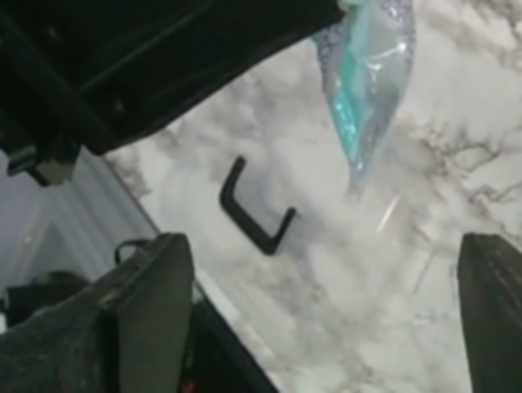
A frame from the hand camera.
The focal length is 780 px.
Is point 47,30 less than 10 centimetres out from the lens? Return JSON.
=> {"answer": false}
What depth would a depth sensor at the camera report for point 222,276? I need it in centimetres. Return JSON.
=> {"answer_cm": 60.6}
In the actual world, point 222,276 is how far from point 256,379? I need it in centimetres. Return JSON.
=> {"answer_cm": 8.5}
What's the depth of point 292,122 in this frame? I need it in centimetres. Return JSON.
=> {"answer_cm": 57.0}
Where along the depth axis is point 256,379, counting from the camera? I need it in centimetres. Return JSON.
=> {"answer_cm": 56.3}
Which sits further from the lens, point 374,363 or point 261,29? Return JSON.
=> {"answer": "point 374,363"}
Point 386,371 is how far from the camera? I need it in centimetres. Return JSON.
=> {"answer_cm": 48.1}
